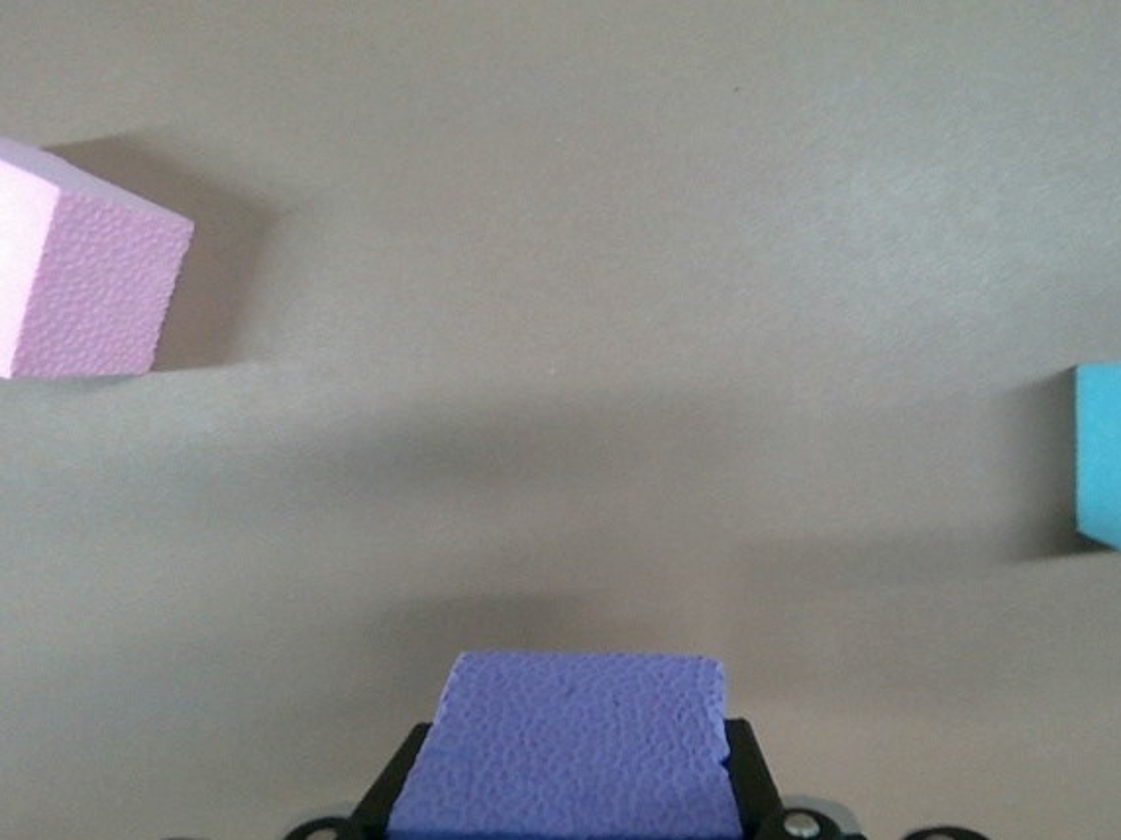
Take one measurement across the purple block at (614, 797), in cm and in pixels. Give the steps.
Real size ≈ 5.4 cm
Opposite edges: (401, 795), (733, 799)
Size in pixels = √((733 - 401)² + (799 - 795)²) = 332 px
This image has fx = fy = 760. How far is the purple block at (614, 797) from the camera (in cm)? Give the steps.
Depth = focal length × real size / size in pixels = 760 × 5.4 / 332 = 12.4 cm
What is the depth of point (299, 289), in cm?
27.4
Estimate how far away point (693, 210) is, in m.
0.259
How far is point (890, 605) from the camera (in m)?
0.275
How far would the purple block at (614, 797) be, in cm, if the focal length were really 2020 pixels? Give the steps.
Depth = focal length × real size / size in pixels = 2020 × 5.4 / 332 = 32.9 cm
